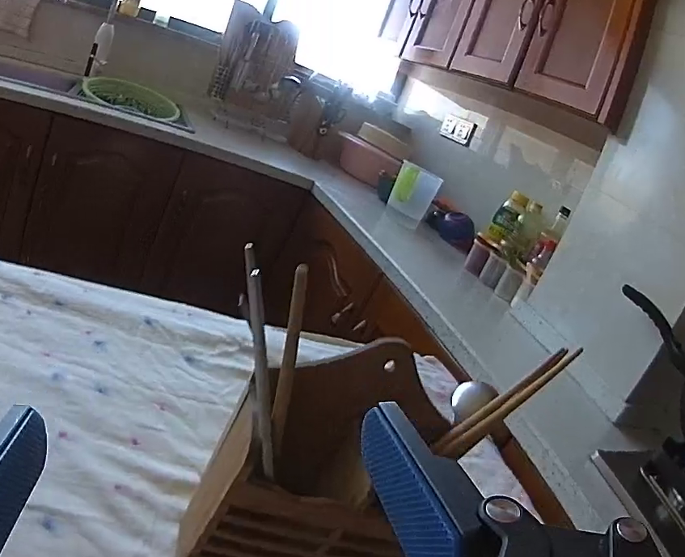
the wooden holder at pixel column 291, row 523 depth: 24.7 centimetres
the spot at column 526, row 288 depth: 109.7 centimetres
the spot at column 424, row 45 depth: 153.2 centimetres
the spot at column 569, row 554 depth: 7.3 centimetres
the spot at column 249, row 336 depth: 56.7 centimetres
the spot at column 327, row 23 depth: 188.1 centimetres
